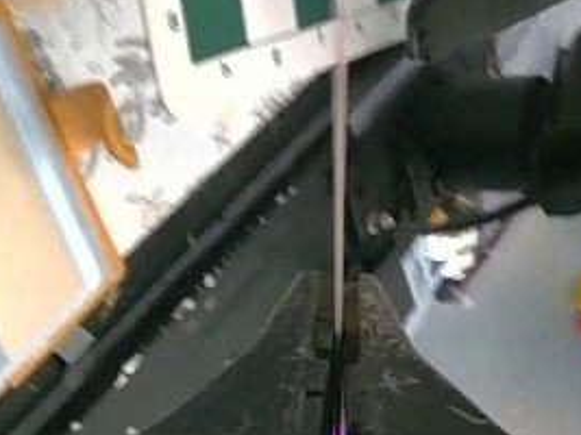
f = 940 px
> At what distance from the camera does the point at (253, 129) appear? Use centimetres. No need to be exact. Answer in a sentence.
The depth of the point at (253, 129) is 39 centimetres.
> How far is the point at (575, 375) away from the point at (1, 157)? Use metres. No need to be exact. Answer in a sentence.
The point at (575, 375) and the point at (1, 157) sit about 0.60 metres from each other.
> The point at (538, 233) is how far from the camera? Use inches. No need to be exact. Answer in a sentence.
From the lens, the point at (538, 233) is about 27 inches away.
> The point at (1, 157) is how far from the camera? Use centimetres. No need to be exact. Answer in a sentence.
The point at (1, 157) lies at roughly 27 centimetres from the camera.
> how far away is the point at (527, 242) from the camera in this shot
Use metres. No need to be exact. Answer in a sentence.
The point at (527, 242) lies at roughly 0.66 metres from the camera.
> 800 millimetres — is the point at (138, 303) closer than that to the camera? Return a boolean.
True
